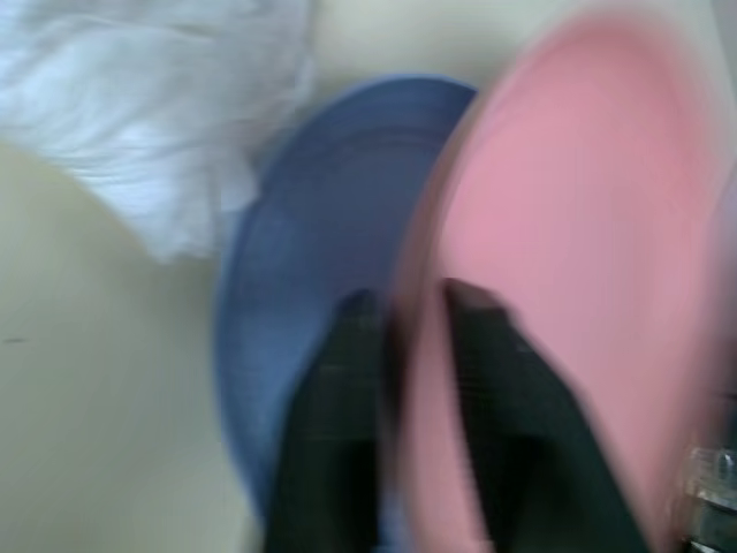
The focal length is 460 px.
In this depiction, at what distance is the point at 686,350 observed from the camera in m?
0.203

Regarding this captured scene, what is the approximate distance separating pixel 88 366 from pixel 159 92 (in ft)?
0.246

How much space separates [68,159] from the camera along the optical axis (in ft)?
0.336

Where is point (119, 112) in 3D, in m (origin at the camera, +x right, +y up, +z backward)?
(-0.055, 0.037, -0.101)

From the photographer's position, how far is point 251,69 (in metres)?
0.119

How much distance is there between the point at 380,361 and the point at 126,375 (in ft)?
0.295

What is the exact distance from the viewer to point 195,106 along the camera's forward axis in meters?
0.110

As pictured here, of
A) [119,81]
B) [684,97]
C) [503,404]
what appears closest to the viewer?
[503,404]

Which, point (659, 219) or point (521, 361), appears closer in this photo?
point (521, 361)

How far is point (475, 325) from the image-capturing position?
0.249 feet

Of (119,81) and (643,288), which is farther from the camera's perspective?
(643,288)

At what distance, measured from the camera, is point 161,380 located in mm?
131

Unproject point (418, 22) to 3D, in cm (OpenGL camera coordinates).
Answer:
(2.4, 11.2, -20.0)

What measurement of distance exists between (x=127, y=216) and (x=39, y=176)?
23 millimetres

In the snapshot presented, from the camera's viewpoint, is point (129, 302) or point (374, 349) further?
point (129, 302)

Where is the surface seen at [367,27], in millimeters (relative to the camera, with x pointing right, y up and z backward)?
(2, 101, -184)

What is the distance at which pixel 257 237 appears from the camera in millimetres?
135

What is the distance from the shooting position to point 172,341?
13.2 cm

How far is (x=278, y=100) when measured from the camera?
128 millimetres

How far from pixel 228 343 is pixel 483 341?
8.7cm

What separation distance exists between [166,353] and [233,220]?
0.043 m

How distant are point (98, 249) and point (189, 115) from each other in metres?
0.046

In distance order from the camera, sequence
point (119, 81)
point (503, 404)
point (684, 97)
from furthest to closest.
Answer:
1. point (684, 97)
2. point (119, 81)
3. point (503, 404)
